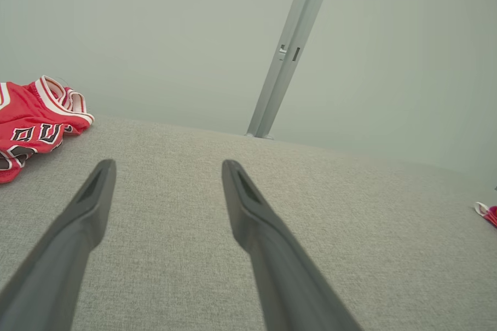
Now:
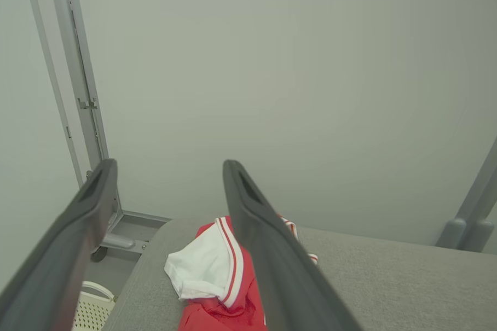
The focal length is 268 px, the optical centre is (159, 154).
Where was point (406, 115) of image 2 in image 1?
[206, 32]
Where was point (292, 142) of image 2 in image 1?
[116, 53]
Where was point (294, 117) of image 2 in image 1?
[116, 26]
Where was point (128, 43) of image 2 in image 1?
out of view
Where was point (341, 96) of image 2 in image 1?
[155, 7]
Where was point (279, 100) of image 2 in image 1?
[101, 5]
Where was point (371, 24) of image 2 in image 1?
out of view
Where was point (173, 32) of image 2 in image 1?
out of view
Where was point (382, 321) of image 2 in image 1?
[130, 153]
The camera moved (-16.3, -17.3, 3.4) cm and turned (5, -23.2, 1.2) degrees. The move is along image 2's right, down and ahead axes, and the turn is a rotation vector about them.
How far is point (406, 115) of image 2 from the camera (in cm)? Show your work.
In image 1: (206, 32)
Lens distortion: too large to triangulate
Depth by eye ≈ 56.1 cm
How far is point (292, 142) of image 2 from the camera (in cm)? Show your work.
In image 1: (116, 53)
Lens distortion: small
Without the rotation = (116, 53) rotated by (-5, 23.2, -1.2) degrees = (224, 78)
Shift in x = 224 - 292 = -68 px
Pixels from centre = 224 - 159 = 65 px
Depth = (focal length × move right - pixels from centre × move ahead) / shift = (268 × (-16.3) - 65 × 3.4) / (-68) = (-4368.4 - 221) / (-68) = -4589.4 / (-68) = 67.5 cm
